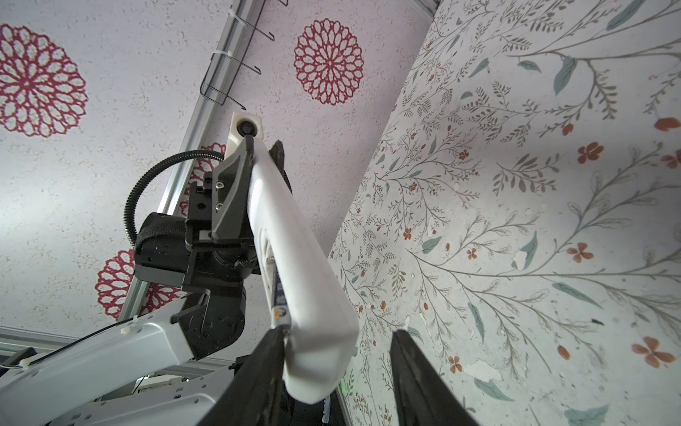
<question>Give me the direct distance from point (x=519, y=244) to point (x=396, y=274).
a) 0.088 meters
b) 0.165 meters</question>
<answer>b</answer>
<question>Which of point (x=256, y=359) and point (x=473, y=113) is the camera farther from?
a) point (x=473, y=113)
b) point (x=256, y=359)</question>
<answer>a</answer>
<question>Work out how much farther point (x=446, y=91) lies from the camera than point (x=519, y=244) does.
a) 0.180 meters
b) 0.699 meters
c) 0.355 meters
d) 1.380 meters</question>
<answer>a</answer>
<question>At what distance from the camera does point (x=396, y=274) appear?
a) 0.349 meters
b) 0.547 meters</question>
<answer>a</answer>
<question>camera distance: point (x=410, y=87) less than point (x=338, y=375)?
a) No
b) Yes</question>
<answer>a</answer>
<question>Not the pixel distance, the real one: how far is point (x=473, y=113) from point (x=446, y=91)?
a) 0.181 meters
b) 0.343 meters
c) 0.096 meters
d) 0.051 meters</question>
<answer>c</answer>
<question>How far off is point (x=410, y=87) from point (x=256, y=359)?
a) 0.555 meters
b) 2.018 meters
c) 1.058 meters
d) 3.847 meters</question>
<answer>a</answer>
